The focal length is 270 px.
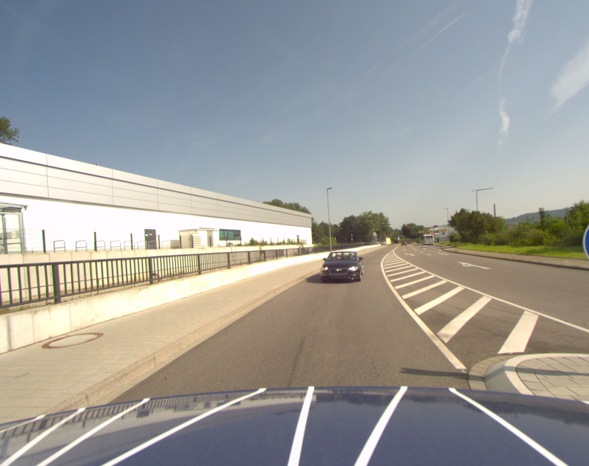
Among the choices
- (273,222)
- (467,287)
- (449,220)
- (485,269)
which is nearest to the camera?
(467,287)

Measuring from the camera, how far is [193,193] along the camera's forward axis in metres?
31.5

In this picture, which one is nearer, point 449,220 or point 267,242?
point 267,242

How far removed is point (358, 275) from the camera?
1236 centimetres

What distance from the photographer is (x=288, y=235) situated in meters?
52.6

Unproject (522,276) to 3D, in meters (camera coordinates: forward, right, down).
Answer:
(11.22, 9.94, 1.89)

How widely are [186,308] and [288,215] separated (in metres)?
44.8

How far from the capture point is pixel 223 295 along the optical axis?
32.5ft

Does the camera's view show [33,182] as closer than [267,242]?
Yes

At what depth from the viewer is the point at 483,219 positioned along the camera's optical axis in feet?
136

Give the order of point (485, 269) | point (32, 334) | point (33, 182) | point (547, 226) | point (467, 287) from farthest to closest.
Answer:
point (547, 226), point (33, 182), point (485, 269), point (467, 287), point (32, 334)

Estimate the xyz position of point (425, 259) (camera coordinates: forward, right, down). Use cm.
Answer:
(2201, 1097, 223)

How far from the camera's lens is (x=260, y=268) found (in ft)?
52.1

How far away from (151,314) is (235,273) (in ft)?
17.9

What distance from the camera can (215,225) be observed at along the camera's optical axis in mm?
34368

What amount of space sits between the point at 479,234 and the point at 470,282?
135 feet

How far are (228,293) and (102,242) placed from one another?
17616 mm

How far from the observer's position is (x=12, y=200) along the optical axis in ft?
60.0

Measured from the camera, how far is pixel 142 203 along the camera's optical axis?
25818mm

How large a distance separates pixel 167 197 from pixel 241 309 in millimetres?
24396

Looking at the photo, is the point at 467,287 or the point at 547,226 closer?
the point at 467,287

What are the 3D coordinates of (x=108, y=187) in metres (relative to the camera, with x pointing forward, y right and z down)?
(23.41, -14.81, -3.59)

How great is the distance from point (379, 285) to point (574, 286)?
21.1 feet
